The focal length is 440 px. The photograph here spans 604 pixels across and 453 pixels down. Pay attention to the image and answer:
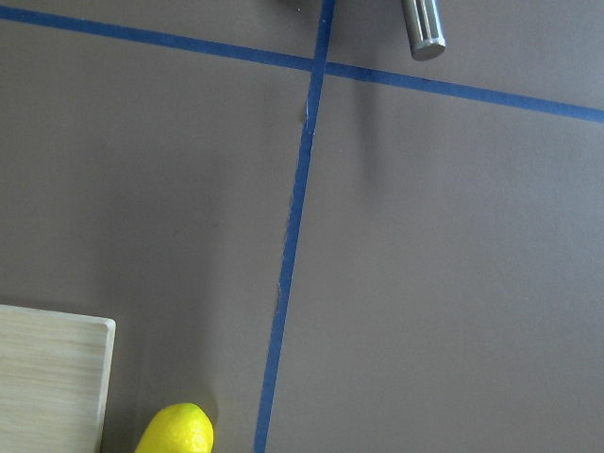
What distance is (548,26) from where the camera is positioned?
0.369 m

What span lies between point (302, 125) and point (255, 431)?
256 mm

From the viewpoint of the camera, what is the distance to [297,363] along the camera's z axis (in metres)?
0.362

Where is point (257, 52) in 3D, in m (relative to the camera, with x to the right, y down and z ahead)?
(-0.037, -0.140, 0.353)

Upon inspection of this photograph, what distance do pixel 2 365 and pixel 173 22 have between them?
0.301m

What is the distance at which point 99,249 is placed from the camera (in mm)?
350

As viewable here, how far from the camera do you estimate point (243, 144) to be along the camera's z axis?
1.164 ft

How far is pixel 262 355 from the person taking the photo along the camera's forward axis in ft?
1.182

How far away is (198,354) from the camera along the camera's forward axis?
0.357 m

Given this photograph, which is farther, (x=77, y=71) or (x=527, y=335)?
(x=527, y=335)

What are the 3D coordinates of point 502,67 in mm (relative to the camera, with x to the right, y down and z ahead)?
(168, -133, 367)

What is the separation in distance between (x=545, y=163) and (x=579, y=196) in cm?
4.2

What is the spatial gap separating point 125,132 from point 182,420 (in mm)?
226

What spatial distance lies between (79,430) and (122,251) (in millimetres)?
144

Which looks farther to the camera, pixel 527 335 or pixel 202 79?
pixel 527 335

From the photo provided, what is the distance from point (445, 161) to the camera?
0.366 metres

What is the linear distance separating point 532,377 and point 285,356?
21.4 cm

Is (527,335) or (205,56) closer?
(205,56)

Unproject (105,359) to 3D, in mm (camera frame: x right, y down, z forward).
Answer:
(-156, 105, 343)

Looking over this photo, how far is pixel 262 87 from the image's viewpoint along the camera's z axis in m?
0.354

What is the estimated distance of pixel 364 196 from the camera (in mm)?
362
